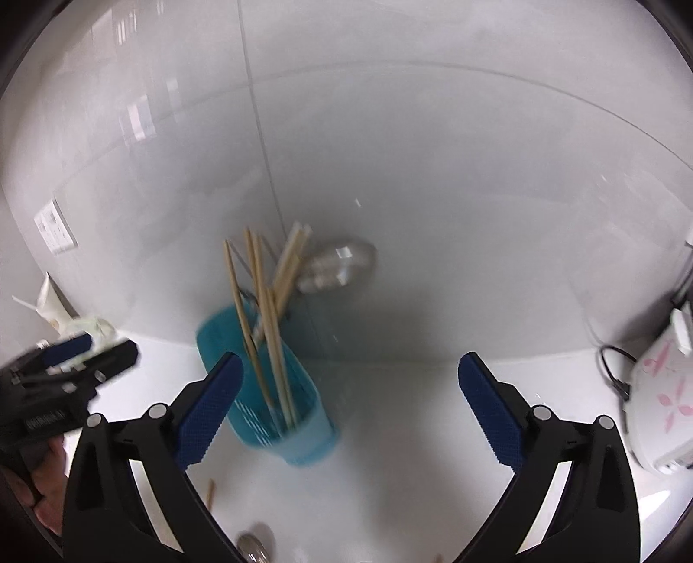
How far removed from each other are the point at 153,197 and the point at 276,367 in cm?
19.9

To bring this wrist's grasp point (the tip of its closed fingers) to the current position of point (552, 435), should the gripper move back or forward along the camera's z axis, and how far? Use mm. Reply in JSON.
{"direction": "back", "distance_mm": 78}

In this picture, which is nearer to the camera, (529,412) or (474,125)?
(529,412)

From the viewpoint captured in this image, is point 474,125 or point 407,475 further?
point 407,475

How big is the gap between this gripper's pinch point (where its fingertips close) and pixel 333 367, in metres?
0.243

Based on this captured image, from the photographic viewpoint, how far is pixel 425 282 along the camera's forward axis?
0.236 meters

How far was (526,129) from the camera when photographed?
12.8 centimetres

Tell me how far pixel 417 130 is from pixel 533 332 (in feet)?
0.916

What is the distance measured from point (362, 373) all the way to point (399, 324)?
10.7cm

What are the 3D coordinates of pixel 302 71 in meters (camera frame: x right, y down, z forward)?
(-0.031, -0.128, 0.123)

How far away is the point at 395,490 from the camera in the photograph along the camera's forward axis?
9.03 inches

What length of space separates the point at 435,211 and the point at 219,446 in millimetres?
371

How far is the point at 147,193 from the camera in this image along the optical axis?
18.8cm

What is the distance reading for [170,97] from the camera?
128 mm

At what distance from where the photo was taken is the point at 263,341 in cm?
24.0

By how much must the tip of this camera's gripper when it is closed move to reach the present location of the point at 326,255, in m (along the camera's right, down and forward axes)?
(-0.019, -0.054, 0.048)

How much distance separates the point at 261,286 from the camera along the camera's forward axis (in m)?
0.202

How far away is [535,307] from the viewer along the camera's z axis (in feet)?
0.805

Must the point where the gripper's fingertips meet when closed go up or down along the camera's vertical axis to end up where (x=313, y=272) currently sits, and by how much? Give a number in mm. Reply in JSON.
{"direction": "up", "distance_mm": 42}

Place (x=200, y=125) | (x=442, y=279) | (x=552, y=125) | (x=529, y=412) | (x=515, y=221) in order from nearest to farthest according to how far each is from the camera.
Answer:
(x=529, y=412) < (x=552, y=125) < (x=200, y=125) < (x=515, y=221) < (x=442, y=279)

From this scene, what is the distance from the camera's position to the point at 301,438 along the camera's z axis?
0.189 m

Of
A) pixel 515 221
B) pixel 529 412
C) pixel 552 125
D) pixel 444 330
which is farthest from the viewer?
pixel 444 330

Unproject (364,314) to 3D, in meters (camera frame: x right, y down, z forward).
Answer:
(0.012, 0.035, 0.278)

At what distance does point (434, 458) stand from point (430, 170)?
298mm

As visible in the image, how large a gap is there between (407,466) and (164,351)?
43.7 cm

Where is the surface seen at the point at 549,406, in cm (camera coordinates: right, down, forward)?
(27.1, 17.3, 26.4)

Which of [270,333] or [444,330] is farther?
[444,330]
